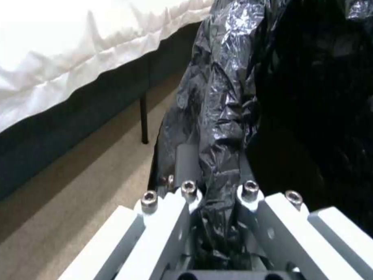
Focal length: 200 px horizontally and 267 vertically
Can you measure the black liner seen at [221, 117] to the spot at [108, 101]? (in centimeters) 49.2 centimetres
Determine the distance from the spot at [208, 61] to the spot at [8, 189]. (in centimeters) 44.7 centimetres
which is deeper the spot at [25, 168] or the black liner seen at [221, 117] the spot at [25, 168]
